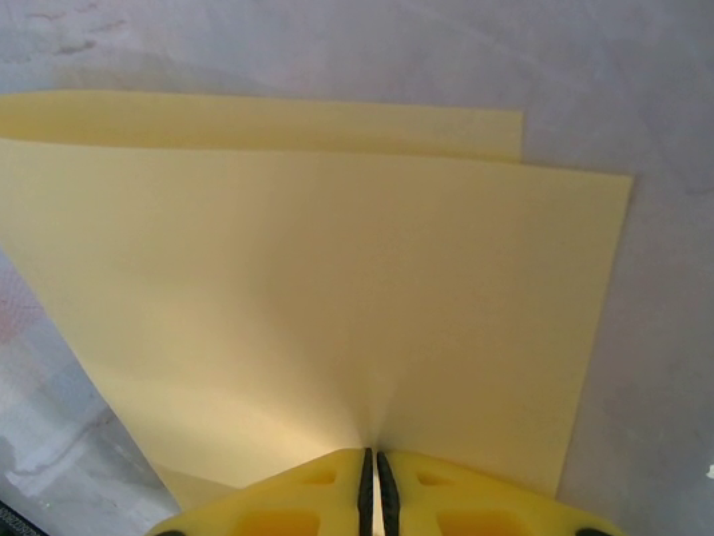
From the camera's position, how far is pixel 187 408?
4.56 inches

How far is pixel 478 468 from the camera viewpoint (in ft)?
0.255

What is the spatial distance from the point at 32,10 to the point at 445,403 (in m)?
0.080

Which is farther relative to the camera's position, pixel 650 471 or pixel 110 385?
pixel 110 385

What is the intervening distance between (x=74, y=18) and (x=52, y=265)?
5.3cm

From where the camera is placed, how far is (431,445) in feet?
0.263

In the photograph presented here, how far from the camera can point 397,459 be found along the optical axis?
0.082 metres

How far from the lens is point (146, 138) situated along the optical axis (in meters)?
0.072

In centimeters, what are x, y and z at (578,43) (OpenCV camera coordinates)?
(1.8, -1.8, 4.2)

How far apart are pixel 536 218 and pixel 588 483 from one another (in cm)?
4.0

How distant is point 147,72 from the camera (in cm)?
6.9

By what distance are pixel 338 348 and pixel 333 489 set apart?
2.0cm

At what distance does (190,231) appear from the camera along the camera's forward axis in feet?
0.256

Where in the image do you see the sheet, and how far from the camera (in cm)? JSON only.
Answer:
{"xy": [324, 290], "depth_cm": 7.2}

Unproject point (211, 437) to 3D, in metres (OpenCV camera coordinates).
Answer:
(-0.033, 0.039, 0.119)

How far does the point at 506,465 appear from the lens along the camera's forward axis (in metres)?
0.075

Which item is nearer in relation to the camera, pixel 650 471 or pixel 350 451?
pixel 650 471

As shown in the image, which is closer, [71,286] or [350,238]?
[350,238]
